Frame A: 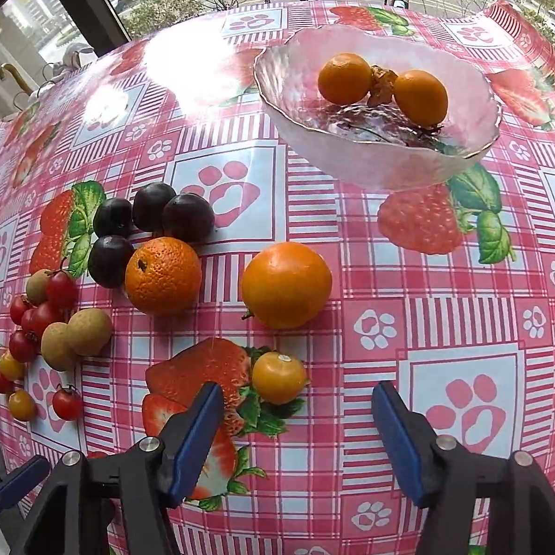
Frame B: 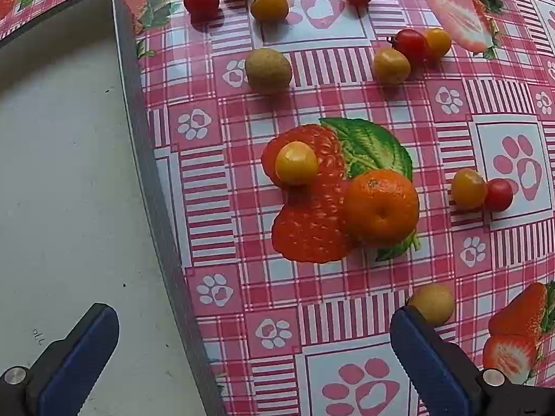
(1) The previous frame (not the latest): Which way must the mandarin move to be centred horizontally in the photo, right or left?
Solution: Right
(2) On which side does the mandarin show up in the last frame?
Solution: Right
